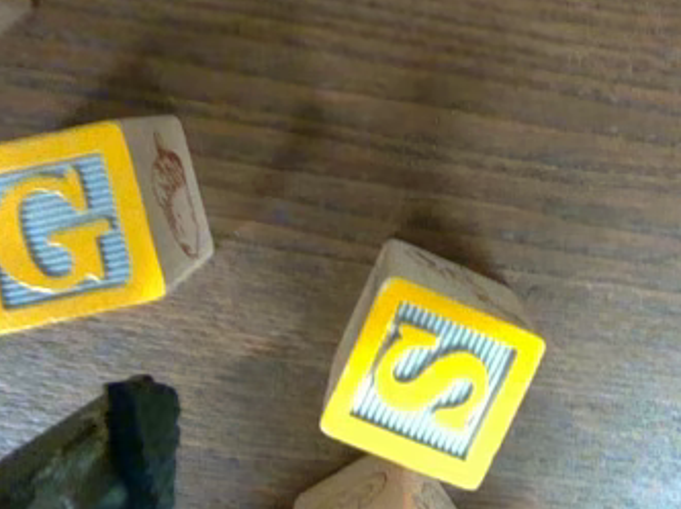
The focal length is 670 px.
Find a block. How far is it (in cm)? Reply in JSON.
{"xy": [78, 217], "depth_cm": 10.9}
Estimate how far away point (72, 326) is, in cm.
14.2
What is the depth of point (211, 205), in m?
0.141
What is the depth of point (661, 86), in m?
0.143
